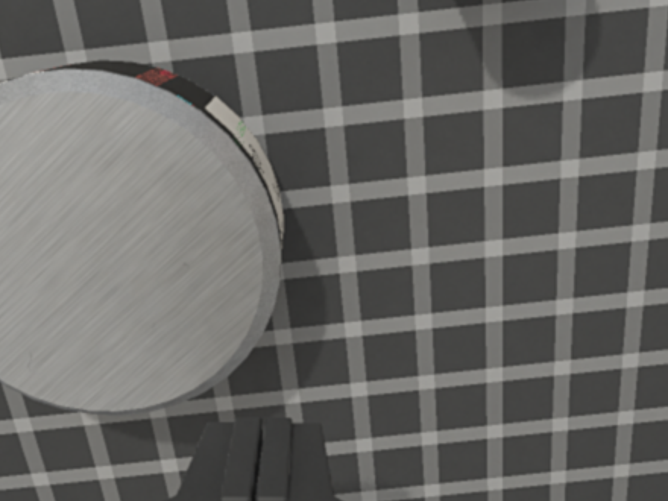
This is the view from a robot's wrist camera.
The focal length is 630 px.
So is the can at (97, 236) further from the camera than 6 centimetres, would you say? yes
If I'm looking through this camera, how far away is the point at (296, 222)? 17.6 centimetres
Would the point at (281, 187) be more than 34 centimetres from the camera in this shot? no
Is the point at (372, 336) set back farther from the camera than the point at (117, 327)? yes
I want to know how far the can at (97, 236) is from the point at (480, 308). 11.0 centimetres
